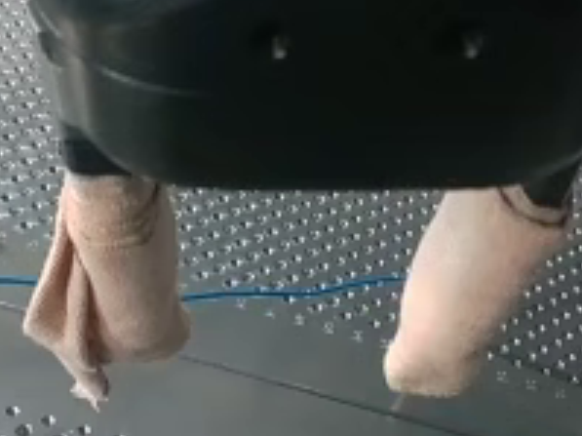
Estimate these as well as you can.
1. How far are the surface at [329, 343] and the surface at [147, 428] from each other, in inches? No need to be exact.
5
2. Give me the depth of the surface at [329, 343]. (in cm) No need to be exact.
57
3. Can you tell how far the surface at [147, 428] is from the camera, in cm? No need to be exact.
49
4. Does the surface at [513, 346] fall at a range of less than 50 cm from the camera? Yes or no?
No
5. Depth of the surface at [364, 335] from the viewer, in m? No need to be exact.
0.58
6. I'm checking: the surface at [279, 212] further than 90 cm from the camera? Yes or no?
No
